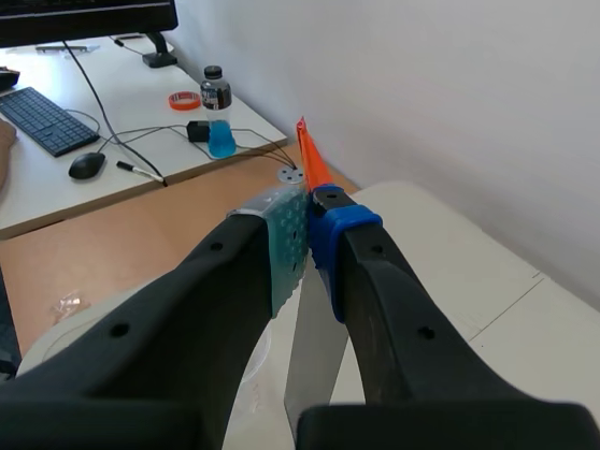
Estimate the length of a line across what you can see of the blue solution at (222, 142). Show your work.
True size ≈ 9.2 cm
Endpoints: (222, 120), (222, 157)
Size in the image = 157 − 120 = 37 px
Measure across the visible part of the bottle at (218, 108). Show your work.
True size ≈ 23.0 cm
Endpoints: (212, 65), (225, 157)
Size in the image = √((225 − 212)² + (157 − 65)²) = 93 px
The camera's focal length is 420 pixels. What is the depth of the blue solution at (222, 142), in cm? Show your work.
Depth = focal length × true size / size in the image = 420 × 9.2 / 37 = 104.4 cm
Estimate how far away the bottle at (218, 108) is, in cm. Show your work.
Depth = focal length × true size / size in the image = 420 × 23.0 / 93 = 103.9 cm
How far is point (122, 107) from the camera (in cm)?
123.3
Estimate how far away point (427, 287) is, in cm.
52.0
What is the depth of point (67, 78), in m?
1.354
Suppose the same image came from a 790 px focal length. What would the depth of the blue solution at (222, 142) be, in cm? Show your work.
Depth = focal length × true size / size in the image = 790 × 9.2 / 37 = 196.4 cm
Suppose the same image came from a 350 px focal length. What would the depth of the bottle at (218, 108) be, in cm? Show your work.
Depth = focal length × true size / size in the image = 350 × 23.0 / 93 = 86.6 cm
